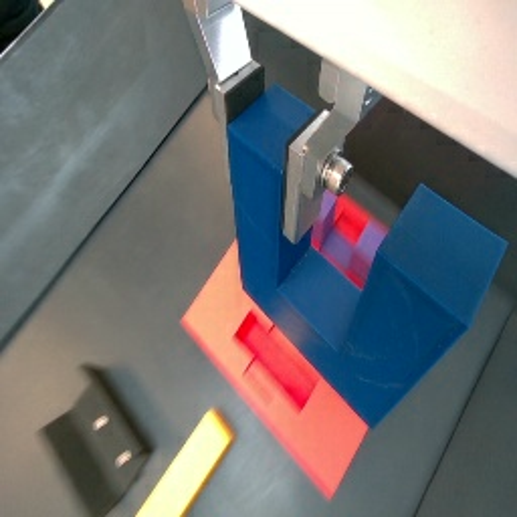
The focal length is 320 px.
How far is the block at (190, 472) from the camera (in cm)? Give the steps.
Real size ≈ 4.3 cm
Edges: (173, 460), (204, 482)
Apparent size = √((204 - 173)² + (482 - 460)²) = 38 px
Depth = focal length × real size / apparent size = 320 × 4.3 / 38 = 36.2 cm
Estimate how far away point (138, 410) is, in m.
0.432
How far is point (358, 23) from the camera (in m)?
0.067
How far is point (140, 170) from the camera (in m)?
0.542
